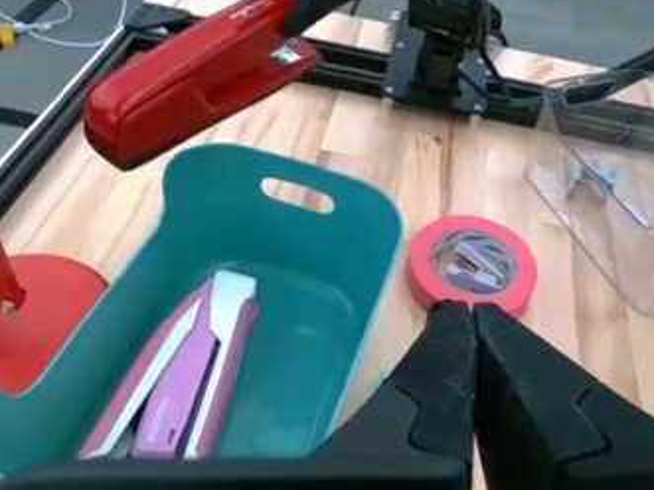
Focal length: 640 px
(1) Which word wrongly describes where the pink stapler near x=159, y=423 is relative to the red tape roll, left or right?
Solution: right
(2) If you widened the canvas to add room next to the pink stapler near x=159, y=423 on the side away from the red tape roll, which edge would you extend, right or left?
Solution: left
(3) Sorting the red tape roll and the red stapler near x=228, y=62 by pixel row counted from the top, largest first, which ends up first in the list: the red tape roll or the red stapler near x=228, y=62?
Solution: the red tape roll
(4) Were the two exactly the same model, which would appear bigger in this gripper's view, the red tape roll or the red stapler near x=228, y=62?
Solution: the red stapler
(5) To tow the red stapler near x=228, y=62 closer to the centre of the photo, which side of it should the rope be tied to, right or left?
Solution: right
